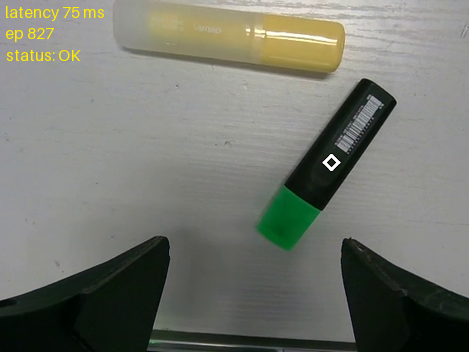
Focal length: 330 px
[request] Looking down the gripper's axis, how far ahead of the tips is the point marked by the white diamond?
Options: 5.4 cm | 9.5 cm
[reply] 5.4 cm
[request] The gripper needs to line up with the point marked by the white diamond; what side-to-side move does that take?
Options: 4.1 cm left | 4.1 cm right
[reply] 4.1 cm right
